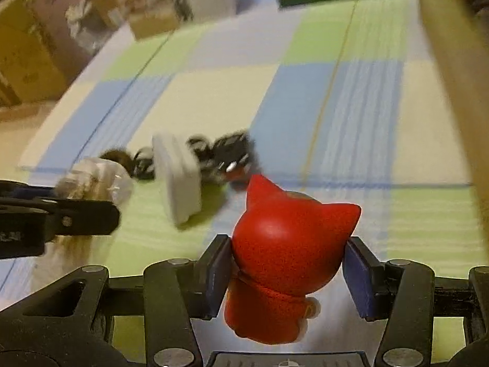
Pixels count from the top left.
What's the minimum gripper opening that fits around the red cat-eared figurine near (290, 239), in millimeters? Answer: About 36 mm.
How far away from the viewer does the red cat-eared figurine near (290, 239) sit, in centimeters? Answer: 12.7 cm from the camera.
